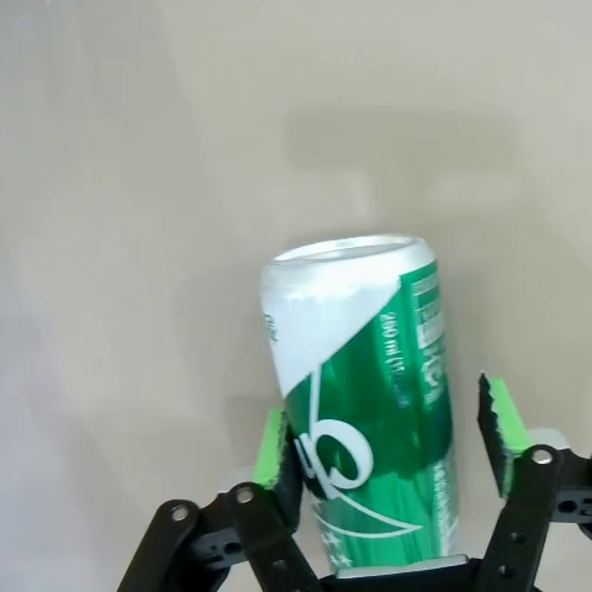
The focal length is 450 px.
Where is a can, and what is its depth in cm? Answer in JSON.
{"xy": [352, 305], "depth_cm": 10.7}
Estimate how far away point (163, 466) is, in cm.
17.4
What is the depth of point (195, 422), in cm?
16.8
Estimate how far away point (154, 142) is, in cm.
14.0
